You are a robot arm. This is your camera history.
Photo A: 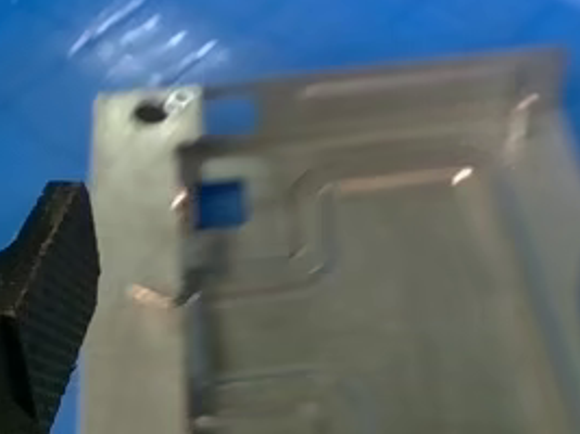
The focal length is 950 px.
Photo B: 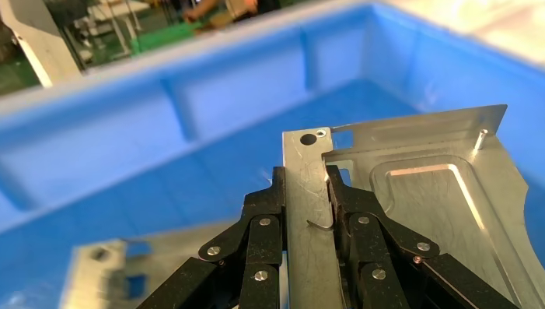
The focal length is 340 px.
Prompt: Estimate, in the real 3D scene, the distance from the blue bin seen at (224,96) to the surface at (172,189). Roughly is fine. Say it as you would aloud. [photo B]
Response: ninety-three millimetres

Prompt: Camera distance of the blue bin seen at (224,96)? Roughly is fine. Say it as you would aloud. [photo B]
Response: three hundred five millimetres

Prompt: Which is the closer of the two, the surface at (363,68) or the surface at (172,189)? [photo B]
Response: the surface at (172,189)

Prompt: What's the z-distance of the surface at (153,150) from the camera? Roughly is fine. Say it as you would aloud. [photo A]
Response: two hundred fifty millimetres

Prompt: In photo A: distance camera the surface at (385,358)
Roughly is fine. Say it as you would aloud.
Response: two hundred twenty millimetres

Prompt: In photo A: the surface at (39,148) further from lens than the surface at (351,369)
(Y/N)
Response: Y

